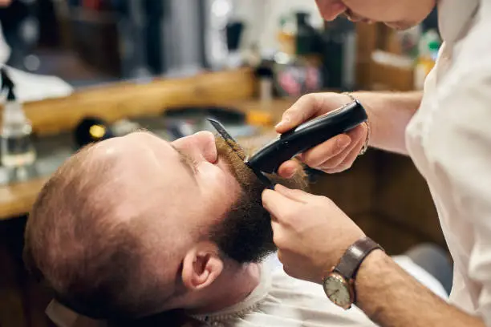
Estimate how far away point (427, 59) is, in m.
2.295
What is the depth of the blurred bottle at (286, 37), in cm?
260.0
